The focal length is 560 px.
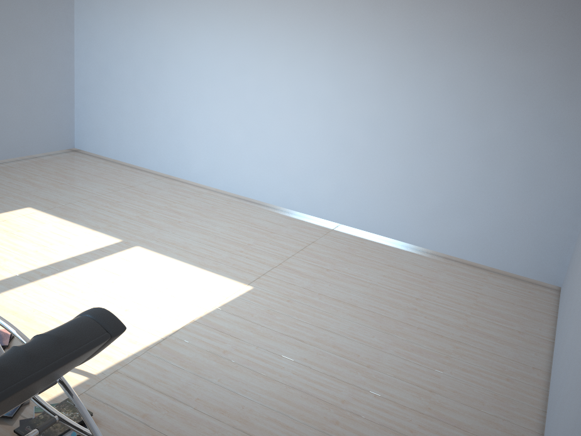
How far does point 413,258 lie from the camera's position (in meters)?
5.58

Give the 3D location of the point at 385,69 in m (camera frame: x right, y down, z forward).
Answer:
(0.94, -1.47, 5.52)

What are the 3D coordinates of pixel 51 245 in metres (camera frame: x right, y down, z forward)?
(-2.05, 0.23, 4.79)

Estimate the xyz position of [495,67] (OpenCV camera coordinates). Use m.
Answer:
(1.86, -1.36, 5.06)

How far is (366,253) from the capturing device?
553cm

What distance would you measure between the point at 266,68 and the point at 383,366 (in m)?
3.68

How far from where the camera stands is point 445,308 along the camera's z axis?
15.1 ft

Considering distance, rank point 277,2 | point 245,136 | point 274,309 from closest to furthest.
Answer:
point 274,309 < point 277,2 < point 245,136

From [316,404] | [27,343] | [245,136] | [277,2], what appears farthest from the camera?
[245,136]

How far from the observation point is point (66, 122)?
751cm

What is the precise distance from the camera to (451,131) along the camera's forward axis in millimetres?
5372

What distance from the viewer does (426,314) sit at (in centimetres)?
445

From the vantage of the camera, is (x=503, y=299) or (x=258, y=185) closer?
(x=503, y=299)

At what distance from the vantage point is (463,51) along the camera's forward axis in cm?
515

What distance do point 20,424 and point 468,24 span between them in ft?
15.3

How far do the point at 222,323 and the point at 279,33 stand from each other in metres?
3.38

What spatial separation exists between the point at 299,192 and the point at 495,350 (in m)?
2.92

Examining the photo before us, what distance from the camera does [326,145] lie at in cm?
600

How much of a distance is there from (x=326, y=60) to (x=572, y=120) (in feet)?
7.90

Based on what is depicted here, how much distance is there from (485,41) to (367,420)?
3588 millimetres

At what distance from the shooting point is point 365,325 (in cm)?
416

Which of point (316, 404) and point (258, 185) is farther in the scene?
point (258, 185)

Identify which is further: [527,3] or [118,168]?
[118,168]
